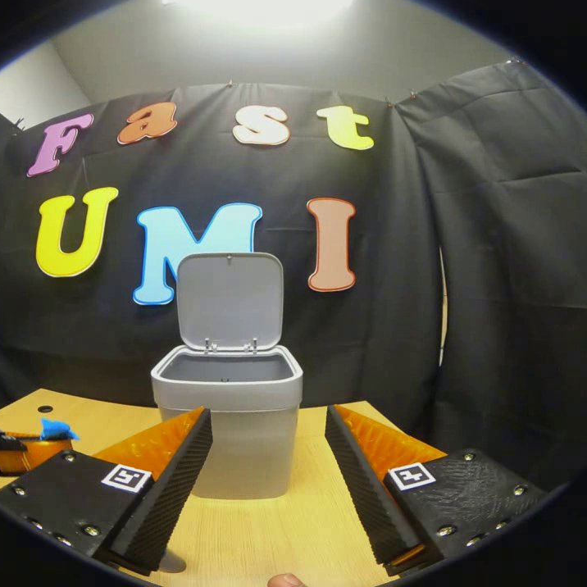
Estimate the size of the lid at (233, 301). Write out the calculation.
Real size ≈ 19.1 cm
Opposite edges: (177, 301), (282, 301)
Apparent size = 282 - 177 = 105 px
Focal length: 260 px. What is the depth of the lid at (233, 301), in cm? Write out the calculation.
Distance = focal length * real size / apparent size = 260 * 19.1 / 105 = 47.3 cm
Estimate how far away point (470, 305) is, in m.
0.548
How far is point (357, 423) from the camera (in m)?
0.119
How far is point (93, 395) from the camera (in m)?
0.654
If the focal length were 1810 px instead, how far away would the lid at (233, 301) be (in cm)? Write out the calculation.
Distance = focal length * real size / apparent size = 1810 * 19.1 / 105 = 329.2 cm
